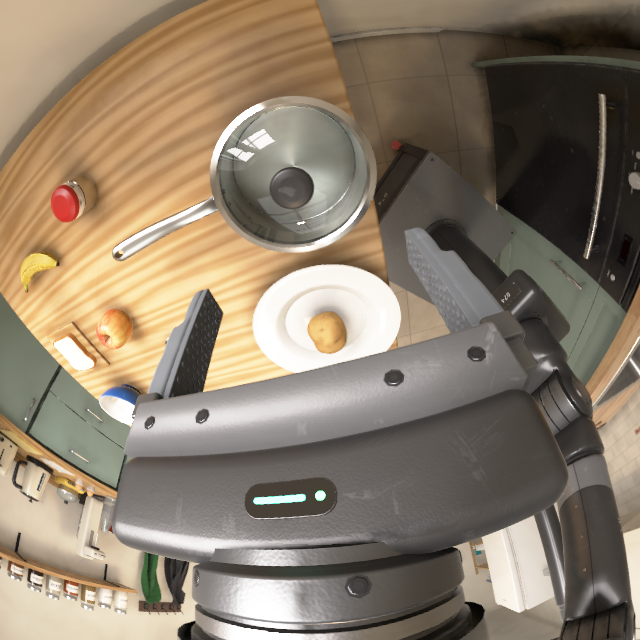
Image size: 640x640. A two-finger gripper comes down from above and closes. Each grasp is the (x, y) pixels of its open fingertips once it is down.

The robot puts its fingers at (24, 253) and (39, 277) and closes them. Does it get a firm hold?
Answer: Yes

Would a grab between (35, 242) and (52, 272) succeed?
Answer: Yes

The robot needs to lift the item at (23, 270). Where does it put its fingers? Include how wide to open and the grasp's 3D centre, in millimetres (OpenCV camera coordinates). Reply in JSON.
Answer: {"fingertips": [[27, 250], [42, 273]], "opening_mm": 63, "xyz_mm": [-583, -118, 368]}

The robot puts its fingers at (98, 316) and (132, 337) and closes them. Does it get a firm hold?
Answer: Yes

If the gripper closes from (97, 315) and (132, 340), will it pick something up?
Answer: Yes

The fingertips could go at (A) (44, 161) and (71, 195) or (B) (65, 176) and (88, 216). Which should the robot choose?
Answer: B

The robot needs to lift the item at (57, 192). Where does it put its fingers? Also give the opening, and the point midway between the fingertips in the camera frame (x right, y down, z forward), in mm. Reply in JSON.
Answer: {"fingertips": [[65, 175], [83, 220]], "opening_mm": 82, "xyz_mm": [-378, -187, 296]}

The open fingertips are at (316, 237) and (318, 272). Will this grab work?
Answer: No

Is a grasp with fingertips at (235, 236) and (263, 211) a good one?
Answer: Yes

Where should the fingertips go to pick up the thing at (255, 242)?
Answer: [[350, 180], [378, 184]]

